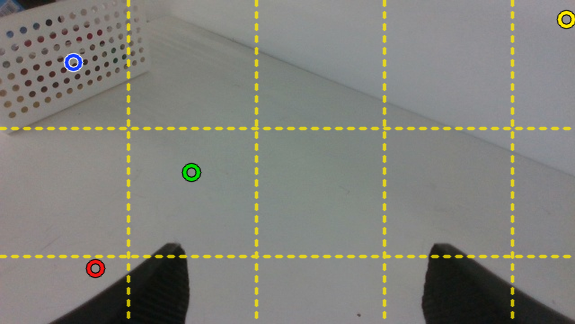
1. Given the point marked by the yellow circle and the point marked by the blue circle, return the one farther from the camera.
The point marked by the blue circle
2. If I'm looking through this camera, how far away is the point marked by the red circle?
39.1 centimeters
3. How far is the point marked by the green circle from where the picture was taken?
49.5 centimeters
